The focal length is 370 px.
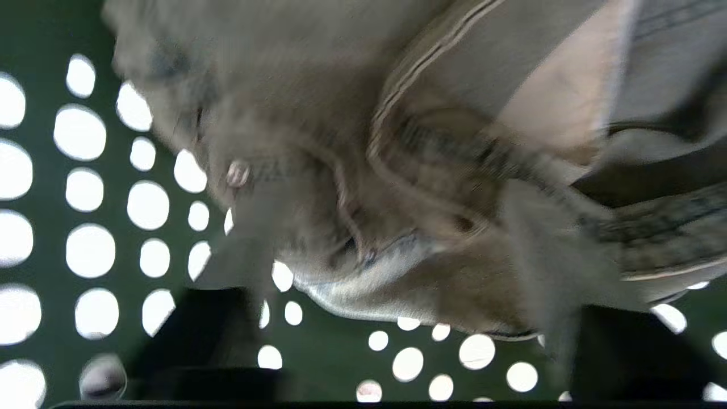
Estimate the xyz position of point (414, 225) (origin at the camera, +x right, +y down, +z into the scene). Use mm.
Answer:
(22, 8, 164)

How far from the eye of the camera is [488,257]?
158 mm

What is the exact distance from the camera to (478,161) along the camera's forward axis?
16.1 cm

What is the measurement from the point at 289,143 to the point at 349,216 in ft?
0.126

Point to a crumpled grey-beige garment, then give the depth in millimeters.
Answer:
(431,170), 162 millimeters

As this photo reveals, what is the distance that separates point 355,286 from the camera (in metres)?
0.163

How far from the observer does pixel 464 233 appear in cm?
15.9

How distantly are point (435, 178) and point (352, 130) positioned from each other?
0.140 feet

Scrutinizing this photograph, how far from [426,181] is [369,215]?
1.16 inches

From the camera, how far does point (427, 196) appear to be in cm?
16.3

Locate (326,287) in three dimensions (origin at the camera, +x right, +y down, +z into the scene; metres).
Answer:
(-0.017, 0.035, 0.160)

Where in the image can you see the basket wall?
(86,170)

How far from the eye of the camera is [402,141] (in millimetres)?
160

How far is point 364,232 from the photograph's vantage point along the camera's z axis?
0.522 feet

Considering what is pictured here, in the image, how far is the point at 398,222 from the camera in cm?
16.3

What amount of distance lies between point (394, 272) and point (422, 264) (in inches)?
0.53
